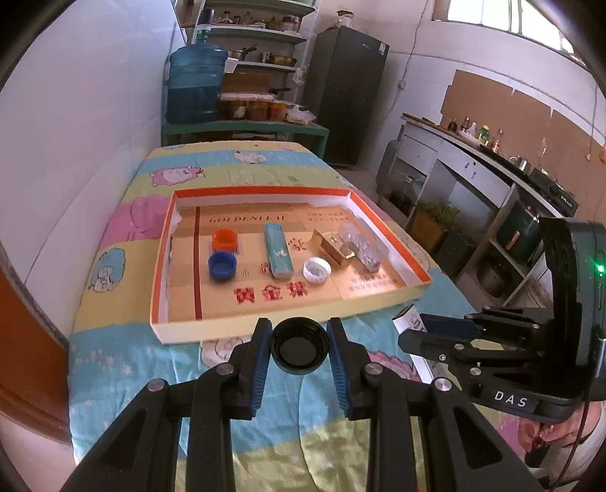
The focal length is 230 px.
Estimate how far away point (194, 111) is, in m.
0.79
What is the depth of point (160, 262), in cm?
19.9
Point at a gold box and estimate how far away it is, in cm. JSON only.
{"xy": [333, 248], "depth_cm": 28.3}
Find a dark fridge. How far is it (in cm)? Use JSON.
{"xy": [342, 94], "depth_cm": 168.7}
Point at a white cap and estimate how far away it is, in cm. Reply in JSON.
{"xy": [316, 270], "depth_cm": 26.5}
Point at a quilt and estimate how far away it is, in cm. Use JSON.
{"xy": [125, 363], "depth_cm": 14.3}
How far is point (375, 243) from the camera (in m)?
0.34
